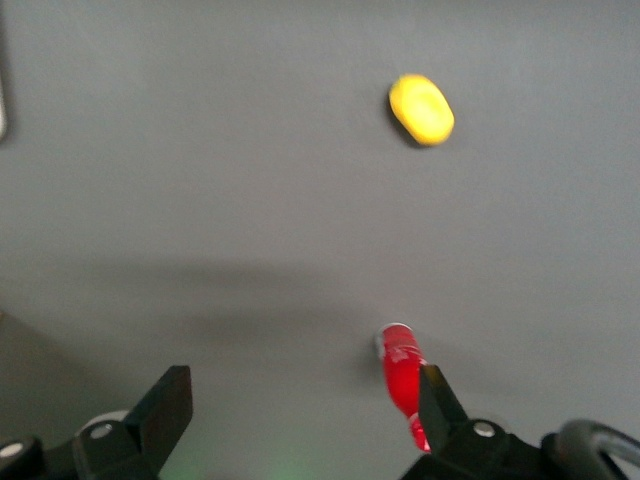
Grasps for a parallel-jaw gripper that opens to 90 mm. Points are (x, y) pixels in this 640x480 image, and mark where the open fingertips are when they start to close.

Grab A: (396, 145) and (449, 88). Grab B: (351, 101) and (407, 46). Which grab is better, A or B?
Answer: A

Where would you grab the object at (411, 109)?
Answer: [[394, 132], [442, 90]]

